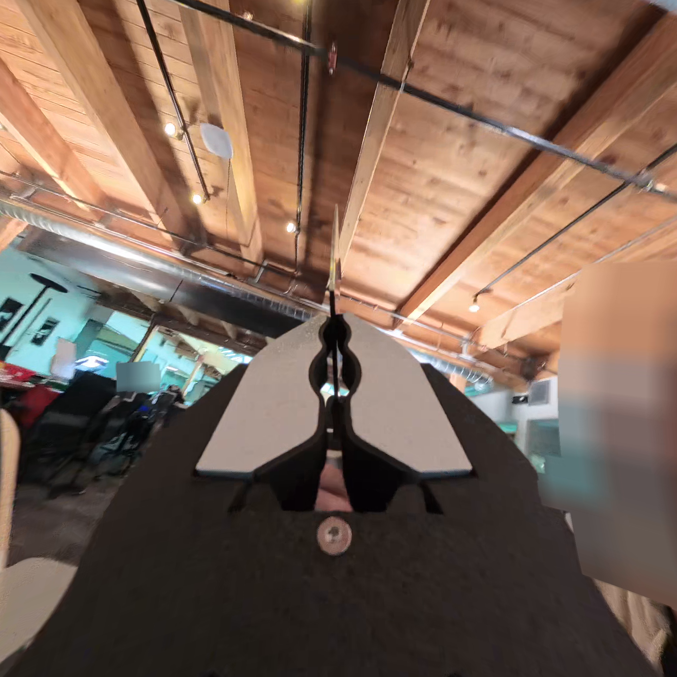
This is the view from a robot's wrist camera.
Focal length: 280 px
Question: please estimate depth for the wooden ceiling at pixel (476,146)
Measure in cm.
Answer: 219.1 cm

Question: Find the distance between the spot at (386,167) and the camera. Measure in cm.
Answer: 254.9 cm

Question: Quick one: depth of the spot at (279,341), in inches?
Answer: 4.2 in

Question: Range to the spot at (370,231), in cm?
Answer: 332.5 cm

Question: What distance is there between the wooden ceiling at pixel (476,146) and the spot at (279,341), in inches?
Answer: 109.4 in

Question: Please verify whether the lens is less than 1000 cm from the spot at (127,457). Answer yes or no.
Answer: Yes

